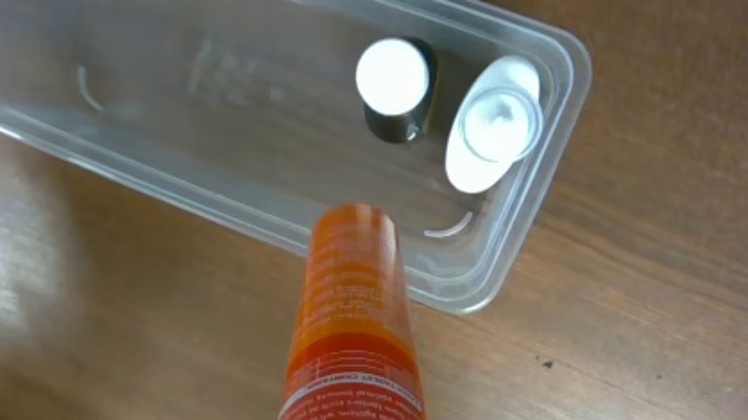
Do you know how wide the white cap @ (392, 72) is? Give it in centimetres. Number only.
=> 3.0
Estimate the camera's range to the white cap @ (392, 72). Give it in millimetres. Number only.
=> 245
